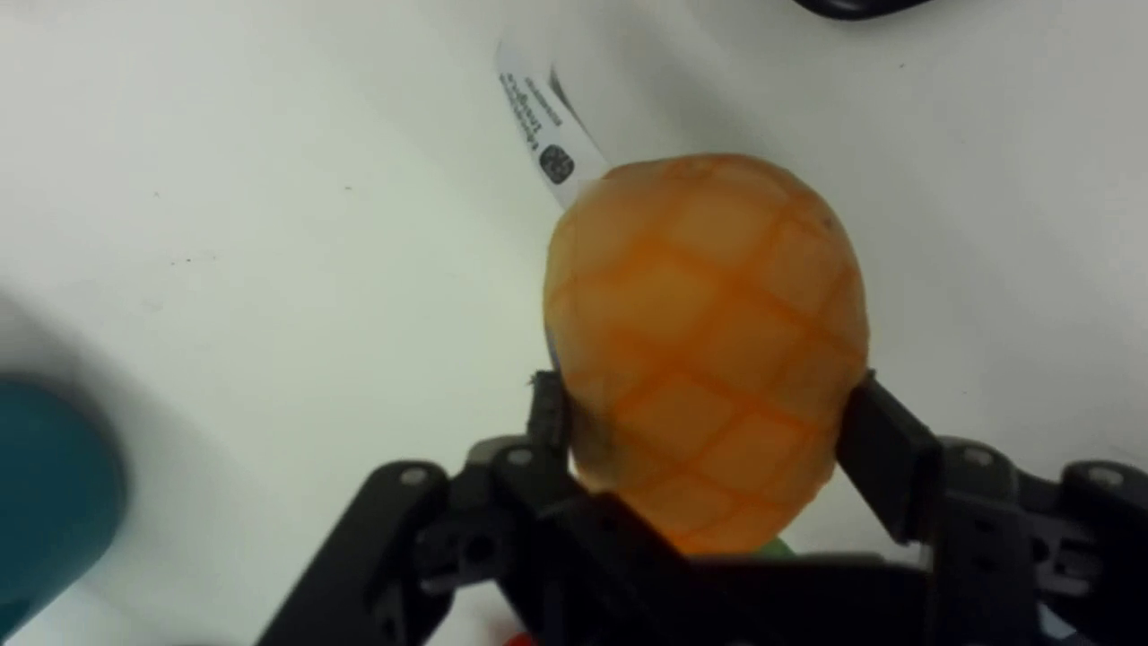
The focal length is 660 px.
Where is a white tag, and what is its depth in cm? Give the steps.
Position in the image: (571, 164)
Edge pixels: (522, 132), (564, 103)
Apparent size = √((564 − 522)² + (132 − 103)²) = 51 px
Physical size ≈ 2.0 cm
Depth = focal length × physical size / apparent size = 660 × 2.0 / 51 = 25.9 cm
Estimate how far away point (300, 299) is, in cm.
28.5
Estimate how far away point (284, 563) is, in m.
0.32
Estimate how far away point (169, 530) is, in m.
0.32
